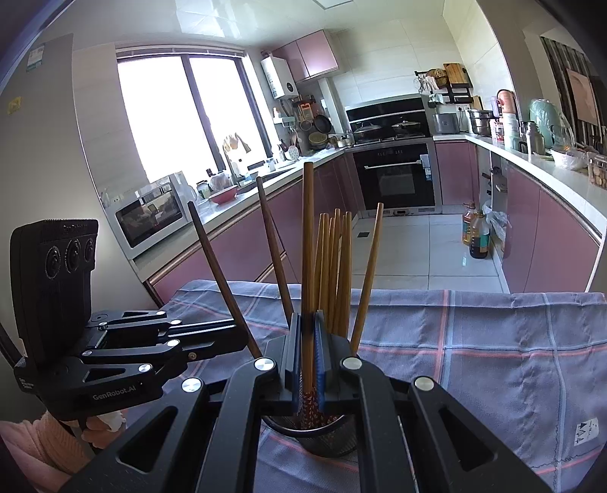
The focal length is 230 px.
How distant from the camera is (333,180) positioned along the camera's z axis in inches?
77.41

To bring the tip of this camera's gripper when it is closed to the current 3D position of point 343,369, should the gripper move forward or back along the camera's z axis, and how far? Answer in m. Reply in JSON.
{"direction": "back", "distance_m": 0.058}

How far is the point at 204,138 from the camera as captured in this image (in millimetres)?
1558

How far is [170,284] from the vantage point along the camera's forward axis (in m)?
0.717

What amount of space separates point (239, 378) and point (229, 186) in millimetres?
1679

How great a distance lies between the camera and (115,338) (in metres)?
0.110

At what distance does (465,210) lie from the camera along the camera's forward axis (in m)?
1.876

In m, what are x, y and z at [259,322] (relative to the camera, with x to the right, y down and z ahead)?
(-0.077, 0.103, 0.381)

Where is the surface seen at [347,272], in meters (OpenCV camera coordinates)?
(0.027, 0.006, 0.147)

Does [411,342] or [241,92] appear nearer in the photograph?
[411,342]

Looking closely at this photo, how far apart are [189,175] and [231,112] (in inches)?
33.72

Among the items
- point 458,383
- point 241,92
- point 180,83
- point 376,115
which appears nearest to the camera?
point 458,383

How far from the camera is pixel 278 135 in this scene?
7.029 feet

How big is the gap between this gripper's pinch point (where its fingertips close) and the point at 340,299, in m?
0.029

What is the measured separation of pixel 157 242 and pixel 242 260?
1.343 ft

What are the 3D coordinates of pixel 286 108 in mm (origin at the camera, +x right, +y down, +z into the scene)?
(-197, -1719, 2186)

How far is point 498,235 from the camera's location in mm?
1102

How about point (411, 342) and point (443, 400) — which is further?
point (411, 342)

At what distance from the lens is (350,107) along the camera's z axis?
2233 millimetres

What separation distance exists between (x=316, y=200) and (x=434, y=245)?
3.324 ft

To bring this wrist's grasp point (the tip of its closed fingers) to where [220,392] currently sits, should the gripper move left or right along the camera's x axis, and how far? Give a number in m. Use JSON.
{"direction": "left", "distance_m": 0.029}

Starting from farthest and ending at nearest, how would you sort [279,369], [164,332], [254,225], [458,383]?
1. [254,225]
2. [458,383]
3. [164,332]
4. [279,369]

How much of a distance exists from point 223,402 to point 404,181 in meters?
2.391

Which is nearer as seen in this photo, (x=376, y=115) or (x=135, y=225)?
(x=135, y=225)

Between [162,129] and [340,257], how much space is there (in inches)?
69.23

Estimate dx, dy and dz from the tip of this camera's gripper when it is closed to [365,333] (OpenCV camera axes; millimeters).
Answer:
(82, 60, 170)

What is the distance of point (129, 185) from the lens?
1.010m
